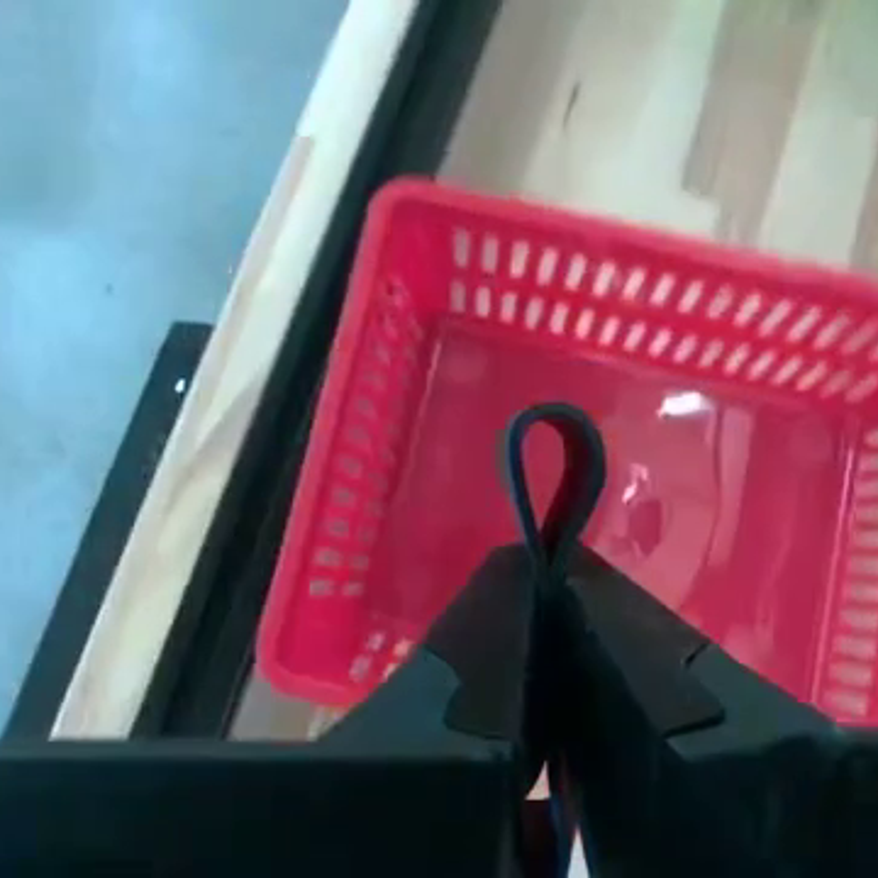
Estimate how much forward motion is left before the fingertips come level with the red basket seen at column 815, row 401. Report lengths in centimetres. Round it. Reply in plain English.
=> In the pointing direction, the distance still to close between the jaws and the red basket seen at column 815, row 401 is 11 cm.
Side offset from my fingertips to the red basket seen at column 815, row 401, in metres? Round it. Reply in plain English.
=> The lateral offset of the red basket seen at column 815, row 401 from the gripper fingertips is 0.08 m right.
